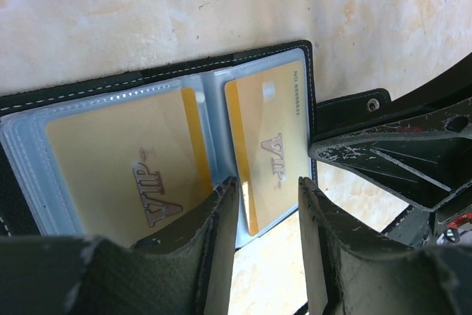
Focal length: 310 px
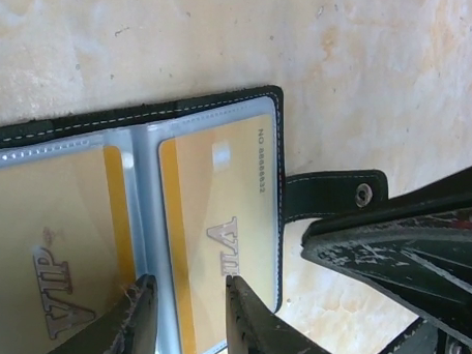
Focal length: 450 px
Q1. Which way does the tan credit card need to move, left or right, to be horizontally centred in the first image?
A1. right

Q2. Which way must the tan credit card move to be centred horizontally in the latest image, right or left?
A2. right

